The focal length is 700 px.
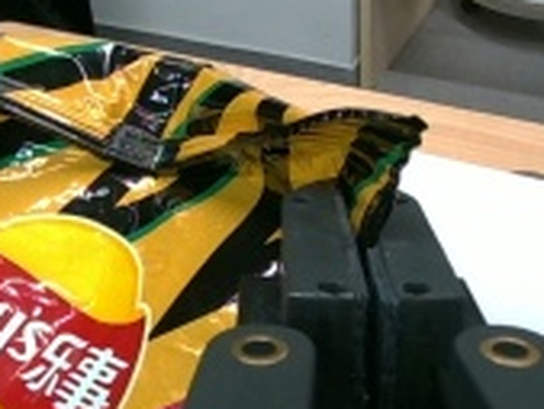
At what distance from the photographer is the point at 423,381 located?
3.07 inches

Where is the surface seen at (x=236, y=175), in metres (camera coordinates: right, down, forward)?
(-0.008, -0.007, 0.165)

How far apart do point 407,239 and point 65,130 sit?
100 millimetres

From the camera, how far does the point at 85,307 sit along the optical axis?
0.145m

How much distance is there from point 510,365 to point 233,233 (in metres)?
0.095

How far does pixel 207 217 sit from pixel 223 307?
0.071ft

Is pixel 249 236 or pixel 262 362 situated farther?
pixel 249 236

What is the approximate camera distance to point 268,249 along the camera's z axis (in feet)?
0.502

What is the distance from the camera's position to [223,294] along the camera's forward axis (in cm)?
14.9

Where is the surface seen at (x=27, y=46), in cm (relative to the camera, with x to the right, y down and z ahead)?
(-6.0, -3.9, 17.3)

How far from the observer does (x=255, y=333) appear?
0.242 feet

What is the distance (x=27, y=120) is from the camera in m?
0.164

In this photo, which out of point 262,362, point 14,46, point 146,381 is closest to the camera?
point 262,362

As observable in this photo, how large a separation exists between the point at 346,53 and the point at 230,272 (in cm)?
154.4

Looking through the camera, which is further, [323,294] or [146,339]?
[146,339]

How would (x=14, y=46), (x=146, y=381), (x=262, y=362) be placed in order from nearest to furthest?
(x=262, y=362)
(x=146, y=381)
(x=14, y=46)

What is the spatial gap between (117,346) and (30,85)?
0.068m

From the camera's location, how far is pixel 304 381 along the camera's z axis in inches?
2.58

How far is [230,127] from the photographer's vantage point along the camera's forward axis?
0.542ft

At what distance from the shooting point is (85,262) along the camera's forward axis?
14.9 centimetres

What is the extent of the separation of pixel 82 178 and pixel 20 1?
160.0cm

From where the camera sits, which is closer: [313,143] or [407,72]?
[313,143]

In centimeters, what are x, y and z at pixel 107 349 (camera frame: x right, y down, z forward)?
(-3.3, 2.9, 14.1)
